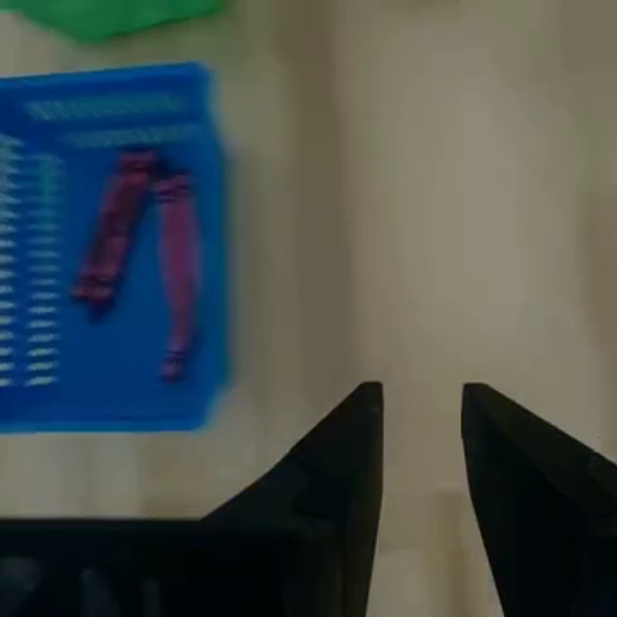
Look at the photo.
The blue basket at (57, 369) sits 23.9 centimetres from the gripper's fingertips.
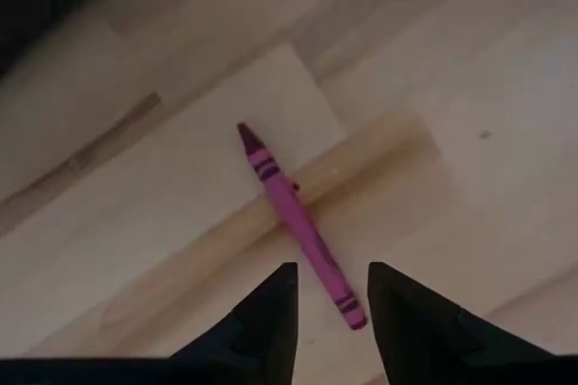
The pink-magenta crayon at (279, 186) sits 4.7 centimetres from the gripper's fingertips.
